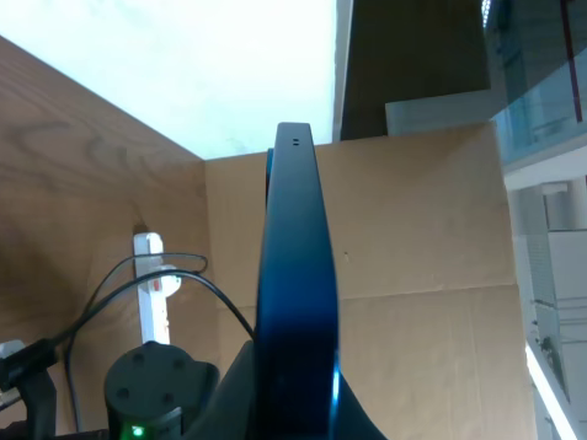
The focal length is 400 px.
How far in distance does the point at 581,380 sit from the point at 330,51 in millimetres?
3399

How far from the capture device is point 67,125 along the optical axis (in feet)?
1.665

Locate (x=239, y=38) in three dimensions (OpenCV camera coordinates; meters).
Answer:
(-0.065, -0.218, 0.478)

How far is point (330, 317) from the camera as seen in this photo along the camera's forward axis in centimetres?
6.3

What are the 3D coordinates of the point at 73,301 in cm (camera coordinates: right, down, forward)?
(-27.1, 10.0, 48.3)

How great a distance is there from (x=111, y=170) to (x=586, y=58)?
334.2 centimetres

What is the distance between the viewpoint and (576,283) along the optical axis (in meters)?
2.921

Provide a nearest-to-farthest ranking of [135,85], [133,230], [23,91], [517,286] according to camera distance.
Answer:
[23,91] < [135,85] < [133,230] < [517,286]

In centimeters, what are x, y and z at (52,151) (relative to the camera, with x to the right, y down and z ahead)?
(-29.0, -8.2, 47.2)

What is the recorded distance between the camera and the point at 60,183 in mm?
485

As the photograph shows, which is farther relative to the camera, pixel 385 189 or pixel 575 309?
pixel 575 309

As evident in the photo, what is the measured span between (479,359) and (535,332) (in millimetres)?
2755

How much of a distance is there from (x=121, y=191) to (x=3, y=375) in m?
0.406

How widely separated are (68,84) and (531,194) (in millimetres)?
3532

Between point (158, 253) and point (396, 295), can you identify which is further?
point (396, 295)

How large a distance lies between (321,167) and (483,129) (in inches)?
16.14

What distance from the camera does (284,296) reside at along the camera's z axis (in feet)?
0.211

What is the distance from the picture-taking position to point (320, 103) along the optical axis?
28.98 inches

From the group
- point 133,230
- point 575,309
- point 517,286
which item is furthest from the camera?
point 575,309

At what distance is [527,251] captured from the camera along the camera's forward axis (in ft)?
10.873

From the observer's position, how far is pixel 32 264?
0.422 meters

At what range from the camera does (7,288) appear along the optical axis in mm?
388

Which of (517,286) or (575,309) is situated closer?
(517,286)
